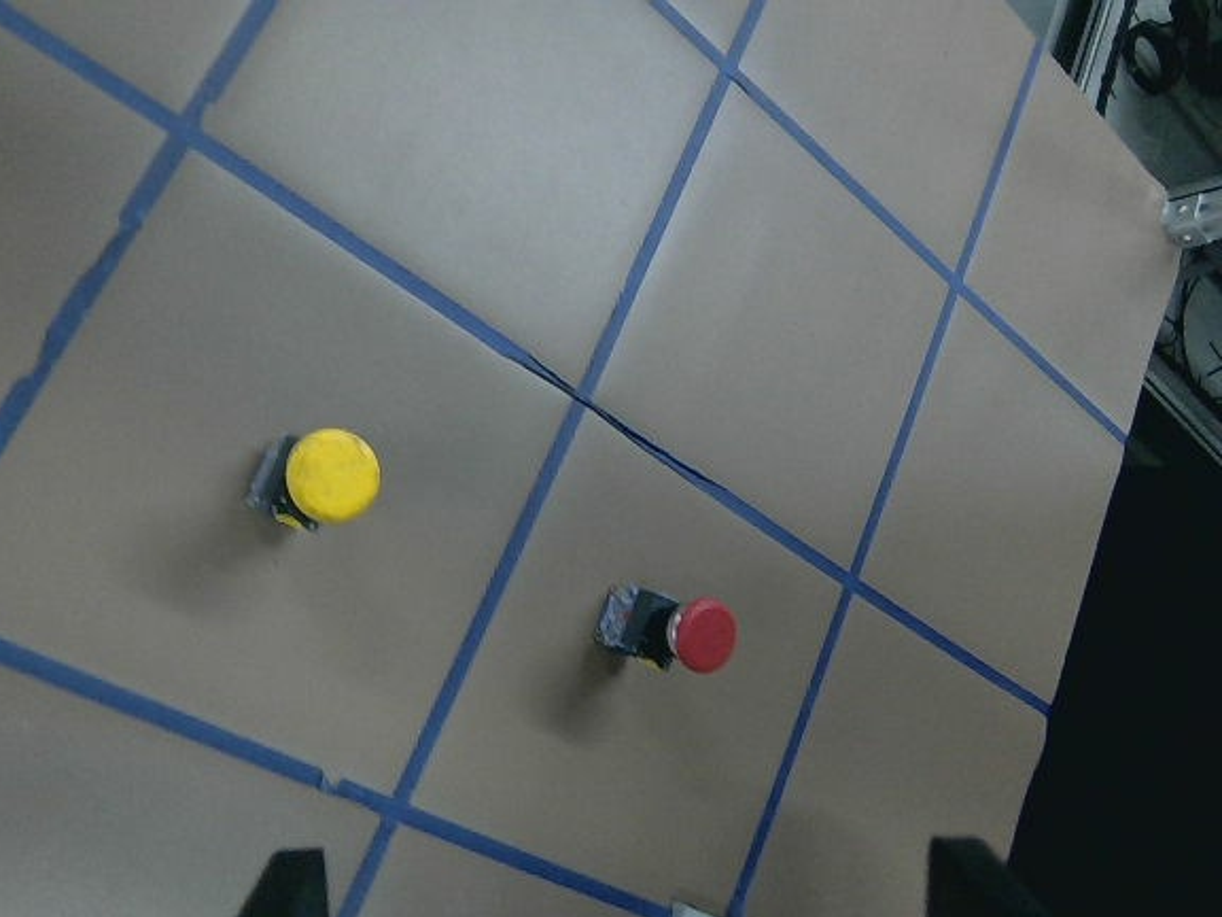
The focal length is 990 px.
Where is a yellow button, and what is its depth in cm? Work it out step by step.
Position in the image: (334, 478)
Opposite edges: (332, 429), (332, 523)
Size in the image = 523 - 429 = 94 px
Real size ~ 3.8 cm
Depth = focal length * real size / size in the image = 990 * 3.8 / 94 = 40.0 cm
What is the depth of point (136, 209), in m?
0.43
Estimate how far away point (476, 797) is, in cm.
51.5
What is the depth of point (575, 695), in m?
0.55
